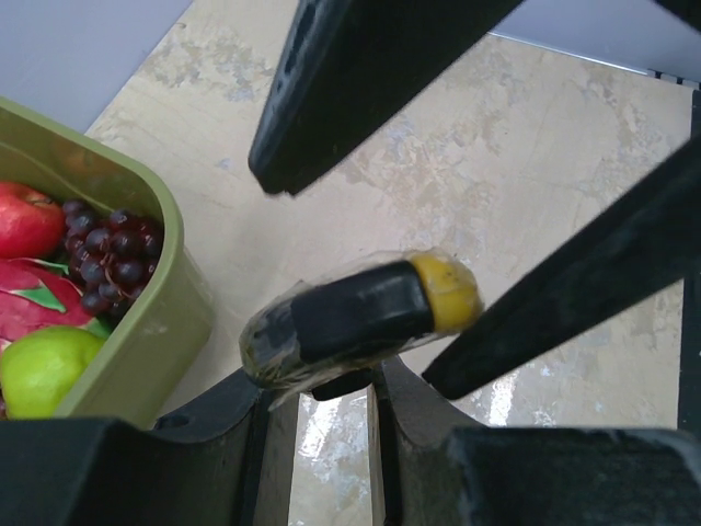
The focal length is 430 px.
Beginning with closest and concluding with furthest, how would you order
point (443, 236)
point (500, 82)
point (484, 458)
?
point (484, 458) < point (443, 236) < point (500, 82)

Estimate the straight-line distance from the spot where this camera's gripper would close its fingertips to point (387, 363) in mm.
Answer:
41

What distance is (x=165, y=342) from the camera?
0.31 metres

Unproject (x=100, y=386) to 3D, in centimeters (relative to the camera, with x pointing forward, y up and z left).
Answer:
(24.5, -6.9, 14.9)

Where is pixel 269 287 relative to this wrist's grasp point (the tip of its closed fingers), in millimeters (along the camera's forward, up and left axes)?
(287, 3, 81)

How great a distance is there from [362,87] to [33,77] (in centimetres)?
53.1

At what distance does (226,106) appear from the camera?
534 millimetres

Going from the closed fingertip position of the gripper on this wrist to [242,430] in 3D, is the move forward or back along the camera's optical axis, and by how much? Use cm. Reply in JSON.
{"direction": "back", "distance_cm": 7.9}

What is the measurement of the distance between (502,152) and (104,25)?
496mm

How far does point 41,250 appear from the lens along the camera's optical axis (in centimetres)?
37.8

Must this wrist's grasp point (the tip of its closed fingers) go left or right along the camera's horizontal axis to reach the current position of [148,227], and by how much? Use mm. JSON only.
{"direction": "left", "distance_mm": 156}

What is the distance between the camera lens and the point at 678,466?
31 mm

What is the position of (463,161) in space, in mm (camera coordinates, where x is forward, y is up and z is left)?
(506, 125, -126)

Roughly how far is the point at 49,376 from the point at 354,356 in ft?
0.96

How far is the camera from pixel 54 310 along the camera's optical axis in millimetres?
323

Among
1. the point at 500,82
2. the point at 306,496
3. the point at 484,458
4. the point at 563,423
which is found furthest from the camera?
the point at 500,82

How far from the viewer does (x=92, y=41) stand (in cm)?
49.1

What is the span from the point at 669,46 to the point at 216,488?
764mm

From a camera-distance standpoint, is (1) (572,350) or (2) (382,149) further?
(2) (382,149)

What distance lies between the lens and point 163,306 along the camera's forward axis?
0.28 m

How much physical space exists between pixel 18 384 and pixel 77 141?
0.541ft

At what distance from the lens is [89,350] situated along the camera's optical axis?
28.4 cm

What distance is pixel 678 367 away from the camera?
0.41m

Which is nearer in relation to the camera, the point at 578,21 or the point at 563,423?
the point at 563,423

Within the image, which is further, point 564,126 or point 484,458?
point 564,126

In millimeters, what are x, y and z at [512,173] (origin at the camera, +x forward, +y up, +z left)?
(501, 109, -182)

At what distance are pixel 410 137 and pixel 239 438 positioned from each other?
49.7cm
